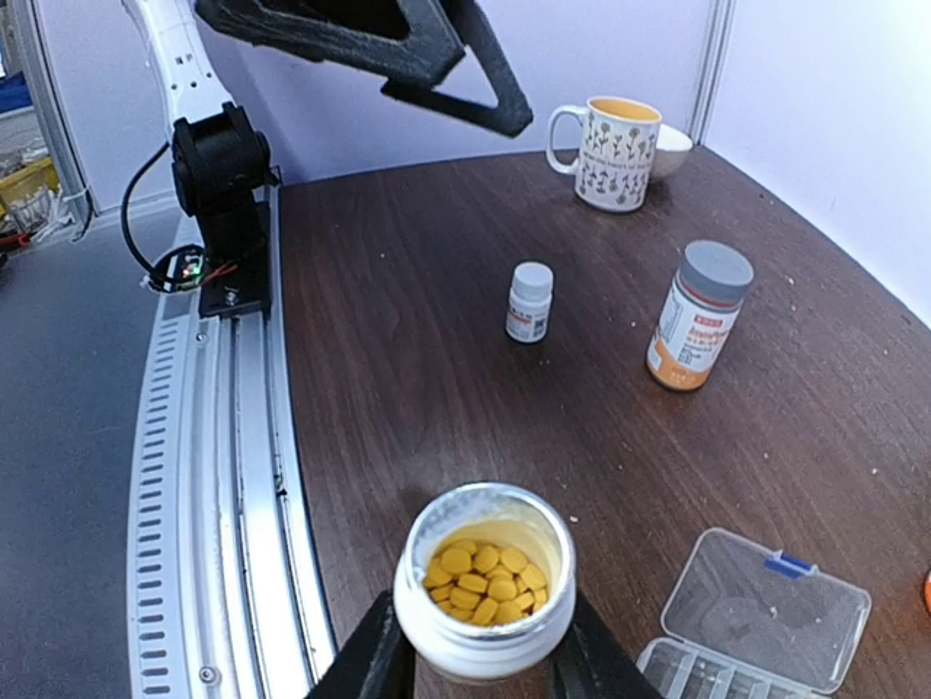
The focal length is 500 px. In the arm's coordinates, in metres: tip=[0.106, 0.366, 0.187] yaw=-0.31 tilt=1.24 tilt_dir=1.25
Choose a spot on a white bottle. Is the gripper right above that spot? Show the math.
White bottle: pixel (485, 590)
Going straight down, the gripper lands at: (480, 610)
Offset right in the picture ~ 0.000 m
Offset up in the picture ~ -0.006 m (as if seen from straight overhead; perspective puts the point's pixel above the landing spot)
Picture right, in the arm's axes = (cos(yaw), sin(yaw)) = (cos(-0.31), sin(-0.31)) = (0.952, -0.305)
Picture up, in the arm's axes = (-sin(yaw), cos(yaw)) = (0.305, 0.952)
Move = offset right * picture right + offset up * picture up = 0.000 * (0.952, -0.305) + (-0.006) * (0.305, 0.952) = (-0.002, -0.006) m
Goal = tip + move = (0.106, 0.366) + (-0.002, -0.006) = (0.104, 0.360) m
Length of the move = sqrt((-0.002)**2 + (-0.006)**2) = 0.006 m
Lined up (within 0.02 m)? 0.006 < 0.02, so yes
